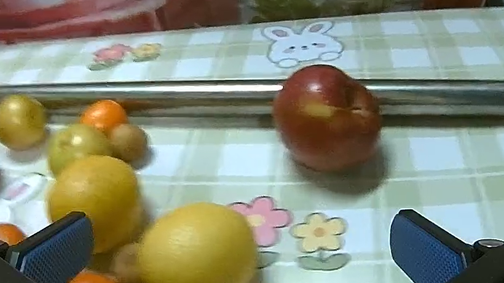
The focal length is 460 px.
distance the red apple-like fruit at (326, 116) to the long shiny metal rod at (200, 97) (centimeters) = 11.9
foreground pick, the yellow lemon at (196, 255) vs the red apple-like fruit = yellow lemon
the red apple-like fruit aperture needed (centimeters) = 6.4
lens-to-long shiny metal rod distance (centimeters) = 34.5
